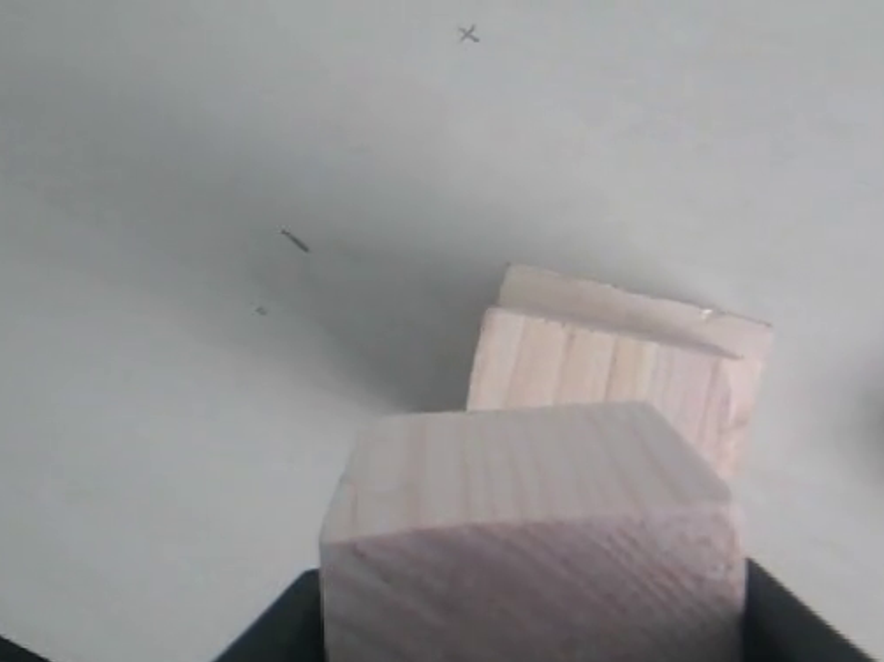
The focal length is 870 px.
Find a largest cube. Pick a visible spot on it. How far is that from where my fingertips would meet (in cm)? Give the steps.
Where the fingertips would meet: at (524, 631), depth ≈ 12.0 cm
Largest cube: at (534, 573), depth ≈ 9.6 cm
Forward = object depth - fingertip depth = 9.6 - 12.0 = -2.4 cm
Right of the fingertips ≈ 0.1 cm
Down from the fingertips ≈ -1.3 cm
Distance = √(forward² + right² + down²) = √((-2.4)² + 0.1² + (-1.3)²) = 2.7 cm
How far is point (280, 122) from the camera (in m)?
0.34
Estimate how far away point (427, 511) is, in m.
0.10
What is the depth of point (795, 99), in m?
0.31
